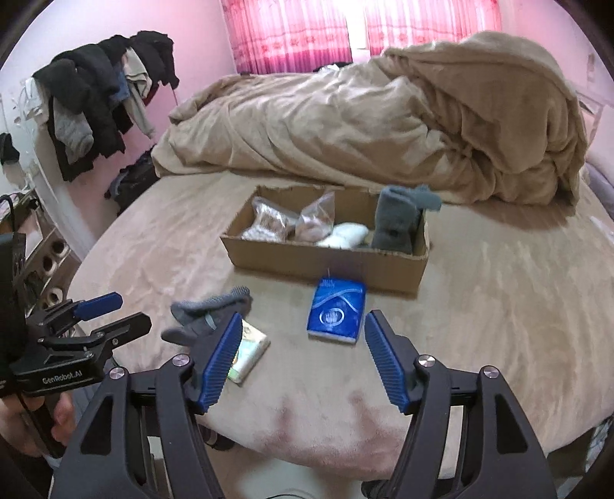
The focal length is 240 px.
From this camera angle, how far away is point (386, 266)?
0.799 ft

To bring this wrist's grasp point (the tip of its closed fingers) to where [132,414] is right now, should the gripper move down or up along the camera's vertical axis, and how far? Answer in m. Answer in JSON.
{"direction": "down", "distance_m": 0.018}

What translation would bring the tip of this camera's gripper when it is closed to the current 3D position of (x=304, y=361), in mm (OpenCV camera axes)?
(0, 83, 107)

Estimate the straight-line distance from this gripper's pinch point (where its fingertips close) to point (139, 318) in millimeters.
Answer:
131

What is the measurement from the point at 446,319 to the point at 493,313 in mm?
77

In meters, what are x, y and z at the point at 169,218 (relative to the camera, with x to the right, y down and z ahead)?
(-0.301, -0.073, 0.468)

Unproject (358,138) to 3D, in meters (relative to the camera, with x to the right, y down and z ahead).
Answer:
(0.099, -0.204, 0.386)

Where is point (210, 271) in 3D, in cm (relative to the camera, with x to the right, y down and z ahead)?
(-14.0, 3.1, 33.9)

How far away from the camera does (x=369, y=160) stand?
0.402 meters

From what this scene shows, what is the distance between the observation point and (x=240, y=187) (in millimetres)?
513

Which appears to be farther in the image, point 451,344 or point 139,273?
point 139,273

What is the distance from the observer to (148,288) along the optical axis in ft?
1.098

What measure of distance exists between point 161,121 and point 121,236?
1.584 meters

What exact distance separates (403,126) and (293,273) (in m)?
0.315

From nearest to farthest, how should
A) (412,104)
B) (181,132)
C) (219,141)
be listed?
(412,104), (219,141), (181,132)

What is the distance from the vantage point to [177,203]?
51.6 centimetres

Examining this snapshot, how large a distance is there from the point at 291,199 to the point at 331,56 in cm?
254.6

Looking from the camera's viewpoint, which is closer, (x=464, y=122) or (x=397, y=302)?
(x=397, y=302)

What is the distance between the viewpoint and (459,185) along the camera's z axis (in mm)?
386

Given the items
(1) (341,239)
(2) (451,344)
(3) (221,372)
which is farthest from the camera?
(1) (341,239)

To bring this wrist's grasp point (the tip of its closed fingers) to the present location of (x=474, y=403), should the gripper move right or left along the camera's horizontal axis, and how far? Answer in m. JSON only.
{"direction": "right", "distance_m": 0.060}

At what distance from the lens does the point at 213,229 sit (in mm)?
415

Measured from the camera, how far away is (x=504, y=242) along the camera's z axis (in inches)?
12.00

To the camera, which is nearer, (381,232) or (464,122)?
(381,232)

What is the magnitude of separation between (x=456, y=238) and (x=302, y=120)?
0.368 meters

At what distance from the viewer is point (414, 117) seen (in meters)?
0.348

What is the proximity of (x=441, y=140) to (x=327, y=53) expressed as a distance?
2443 mm
